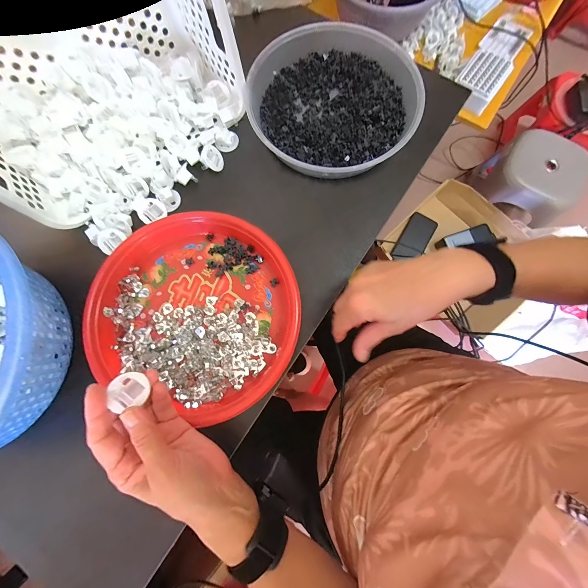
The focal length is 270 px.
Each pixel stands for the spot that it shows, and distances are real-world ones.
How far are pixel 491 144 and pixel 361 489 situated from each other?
1542 millimetres

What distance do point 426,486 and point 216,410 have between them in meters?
0.211

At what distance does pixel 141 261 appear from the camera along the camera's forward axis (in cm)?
33.8

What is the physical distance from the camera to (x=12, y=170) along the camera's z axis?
317 millimetres

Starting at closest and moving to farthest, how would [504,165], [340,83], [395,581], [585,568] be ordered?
[585,568]
[395,581]
[340,83]
[504,165]

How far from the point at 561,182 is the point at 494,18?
22.27 inches

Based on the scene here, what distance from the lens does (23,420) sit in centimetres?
27.2

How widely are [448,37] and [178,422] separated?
1076mm

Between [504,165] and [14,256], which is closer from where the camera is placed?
[14,256]

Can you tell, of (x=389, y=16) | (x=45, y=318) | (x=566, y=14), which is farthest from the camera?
(x=566, y=14)

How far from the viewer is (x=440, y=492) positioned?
0.693ft

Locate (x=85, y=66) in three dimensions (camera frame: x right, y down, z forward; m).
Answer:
(-0.250, -0.272, 0.320)

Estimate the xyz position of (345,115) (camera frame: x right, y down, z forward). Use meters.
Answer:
(0.073, -0.253, 0.378)

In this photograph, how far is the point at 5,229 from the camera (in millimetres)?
470

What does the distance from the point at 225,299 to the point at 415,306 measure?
21.4 cm

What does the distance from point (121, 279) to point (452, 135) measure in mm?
1479

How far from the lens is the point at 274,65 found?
390mm

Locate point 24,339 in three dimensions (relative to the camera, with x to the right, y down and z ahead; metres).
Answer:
(-0.231, 0.039, 0.229)

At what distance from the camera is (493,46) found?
735 mm

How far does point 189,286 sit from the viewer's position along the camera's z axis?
0.336 m

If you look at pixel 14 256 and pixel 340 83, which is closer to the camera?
pixel 14 256

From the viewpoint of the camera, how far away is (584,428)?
17.7cm

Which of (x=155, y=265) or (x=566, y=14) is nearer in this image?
(x=155, y=265)
